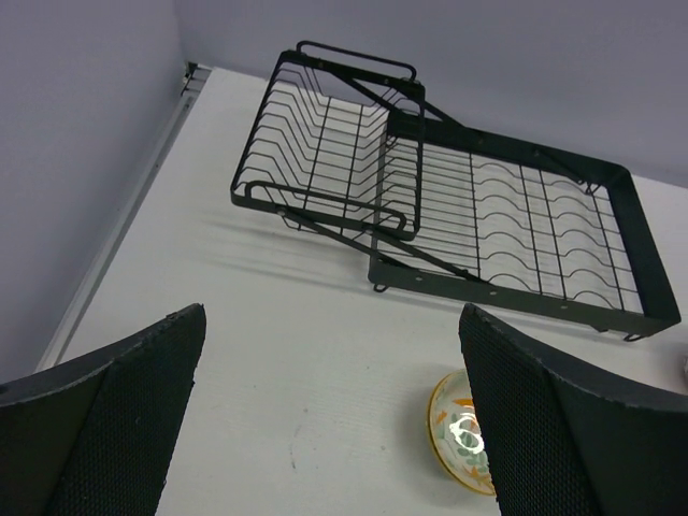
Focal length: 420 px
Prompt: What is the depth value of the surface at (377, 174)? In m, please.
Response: 0.633 meters

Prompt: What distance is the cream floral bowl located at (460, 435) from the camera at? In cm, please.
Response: 45.9 centimeters

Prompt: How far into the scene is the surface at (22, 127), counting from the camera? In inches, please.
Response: 14.7 inches

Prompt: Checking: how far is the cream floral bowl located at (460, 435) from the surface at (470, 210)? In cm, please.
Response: 33.2 centimeters

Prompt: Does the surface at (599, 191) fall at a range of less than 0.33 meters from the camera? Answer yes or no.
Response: no

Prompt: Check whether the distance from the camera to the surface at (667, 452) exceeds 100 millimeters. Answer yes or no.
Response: no

